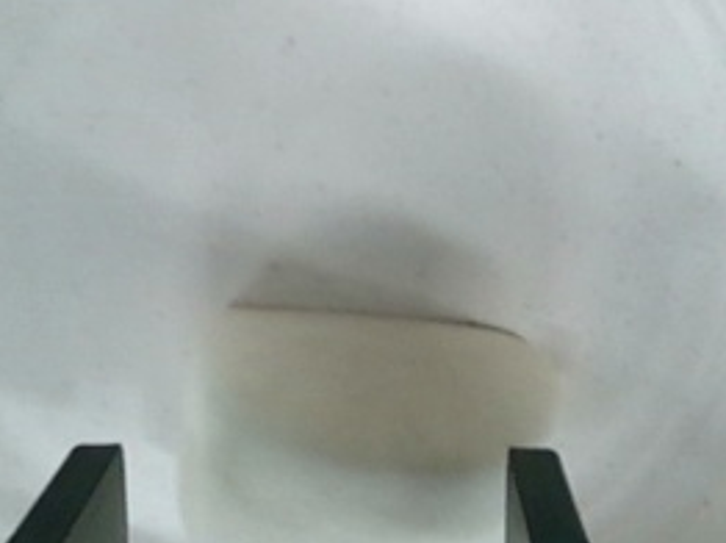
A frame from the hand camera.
distance camera the plate near x=40, y=15
(in centimeters) Tell me briefly.
The plate near x=40, y=15 has a depth from the camera of 16.4 cm.
distance camera point x=333, y=430
(in centimeters) Tell me briefly.
Point x=333, y=430 has a depth from the camera of 17.3 cm.
distance camera point x=519, y=225
(in centimeters) Tell me briefly.
Point x=519, y=225 has a depth from the camera of 18.2 cm.
distance camera point x=134, y=247
(in centimeters) Tell me briefly.
Point x=134, y=247 has a depth from the camera of 18.4 cm.
distance camera point x=311, y=217
(in centimeters) Tell me briefly.
Point x=311, y=217 has a depth from the camera of 18.1 cm.
distance camera point x=538, y=29
(in centimeters) Tell me briefly.
Point x=538, y=29 has a depth from the camera of 16.3 cm.
How far away does point x=90, y=156 sit from the point where this was shot? (in centimeters) Tell me briefly.
Point x=90, y=156 sits 17.6 cm from the camera.
